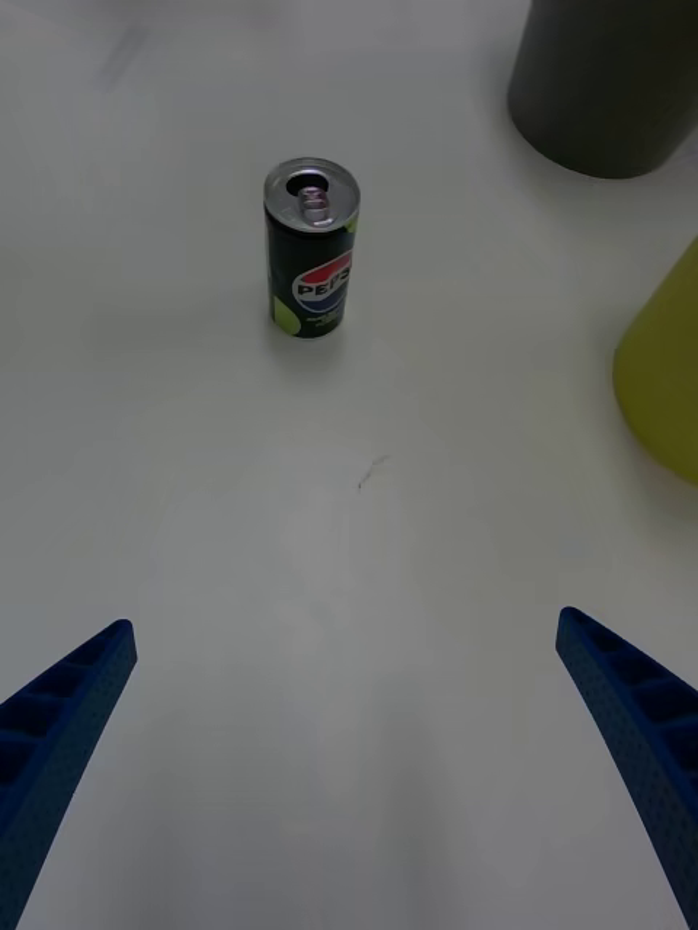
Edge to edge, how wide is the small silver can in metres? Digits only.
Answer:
0.049
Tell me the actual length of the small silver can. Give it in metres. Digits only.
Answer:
0.109
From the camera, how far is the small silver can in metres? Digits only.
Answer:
0.304
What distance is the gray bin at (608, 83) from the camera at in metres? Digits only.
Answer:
0.402
